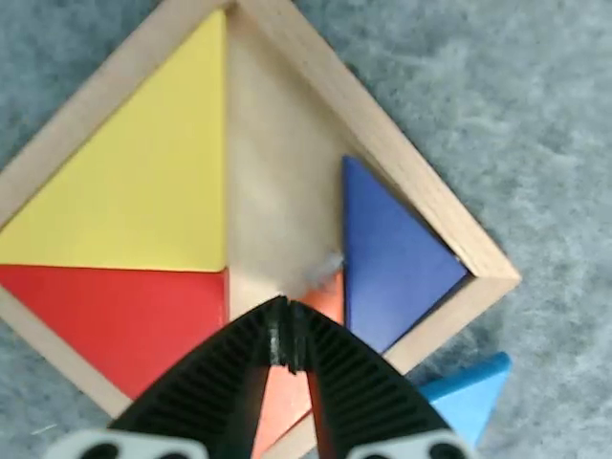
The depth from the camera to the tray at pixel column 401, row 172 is 11.8 centimeters.
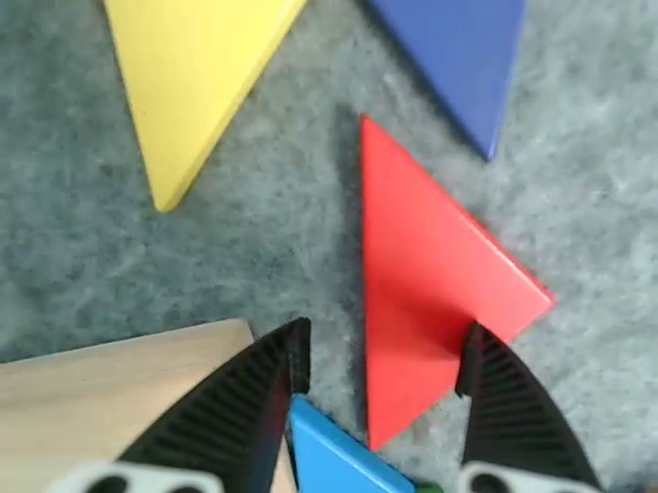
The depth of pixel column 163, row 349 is 12.9 centimeters.
